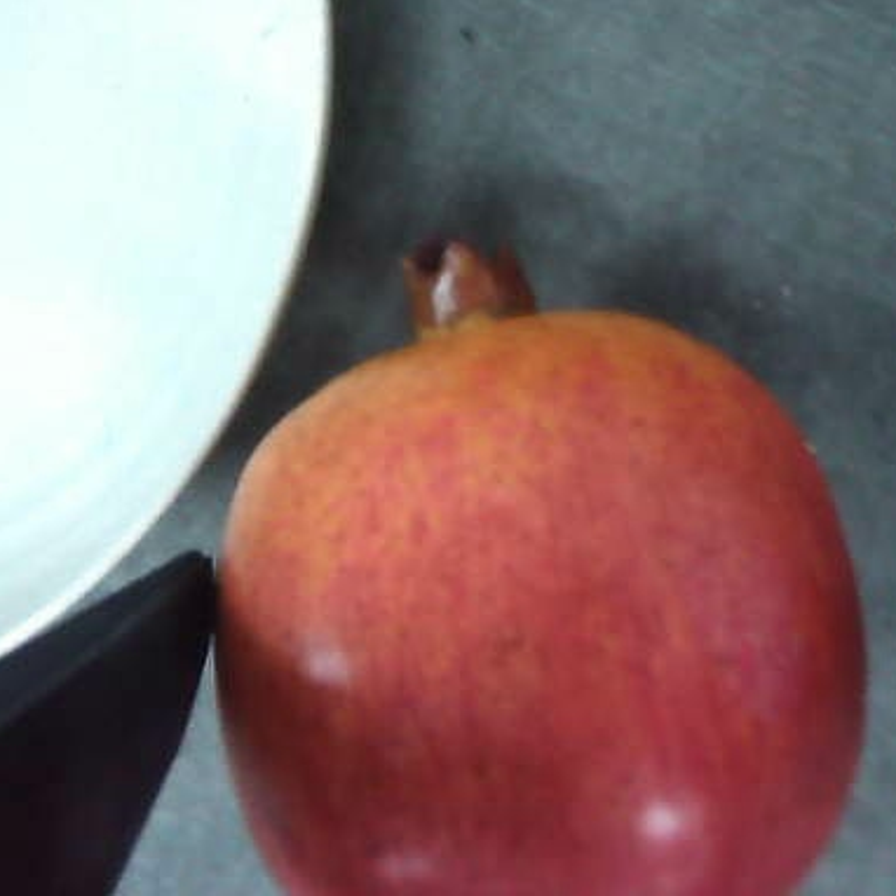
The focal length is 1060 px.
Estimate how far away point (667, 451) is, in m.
0.105
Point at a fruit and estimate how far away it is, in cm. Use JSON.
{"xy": [540, 650], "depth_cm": 9.6}
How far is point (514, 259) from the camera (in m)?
0.157
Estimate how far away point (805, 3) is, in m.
0.160
